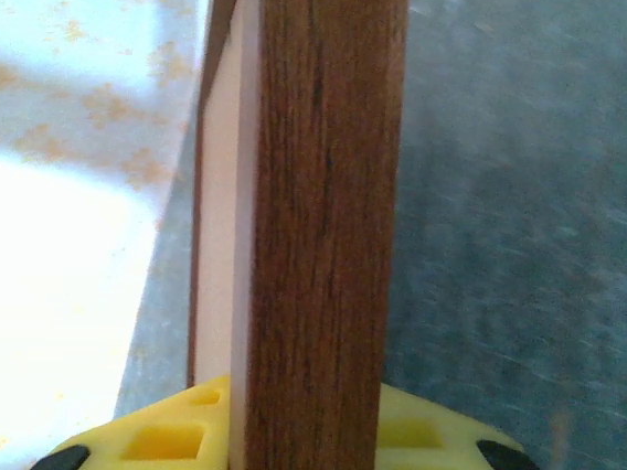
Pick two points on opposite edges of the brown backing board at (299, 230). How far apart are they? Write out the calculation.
True span ≈ 1.9 cm
Edges: (237, 229), (391, 233)
Span in pixels = sqrt((391 - 237)^2 + (233 - 229)^2) = 154 px
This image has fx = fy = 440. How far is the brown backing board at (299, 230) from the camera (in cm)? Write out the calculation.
Depth = focal length * true span / span in pixels = 440 * 1.9 / 154 = 5.4 cm
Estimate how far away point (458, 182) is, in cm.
23.0
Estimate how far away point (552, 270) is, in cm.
18.7
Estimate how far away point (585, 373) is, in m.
0.173
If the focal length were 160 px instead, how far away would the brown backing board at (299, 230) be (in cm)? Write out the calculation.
Depth = focal length * true span / span in pixels = 160 * 1.9 / 154 = 2.0 cm
